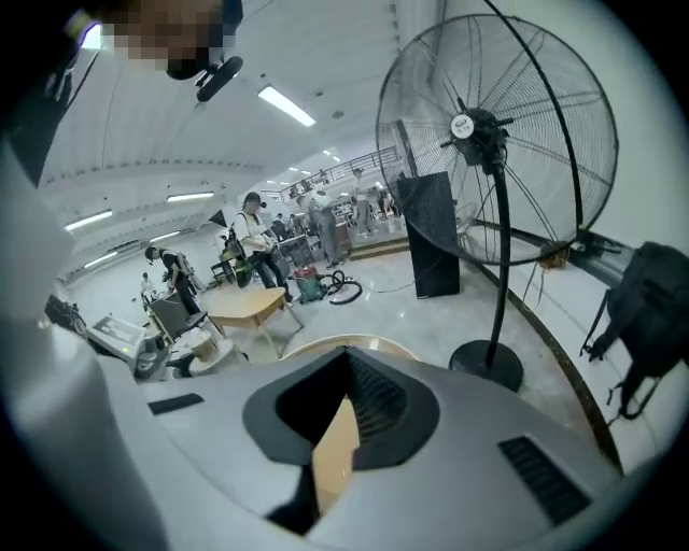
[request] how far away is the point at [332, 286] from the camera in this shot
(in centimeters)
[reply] Around 243.2 centimeters.
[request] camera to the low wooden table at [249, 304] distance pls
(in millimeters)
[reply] Around 1378 millimeters.
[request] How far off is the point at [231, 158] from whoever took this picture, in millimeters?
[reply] Around 2827 millimeters.
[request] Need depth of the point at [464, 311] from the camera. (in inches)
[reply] Around 45.4 inches.
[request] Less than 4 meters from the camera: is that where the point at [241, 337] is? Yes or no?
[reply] Yes.
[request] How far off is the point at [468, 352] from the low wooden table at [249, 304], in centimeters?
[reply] Around 175.9 centimeters.
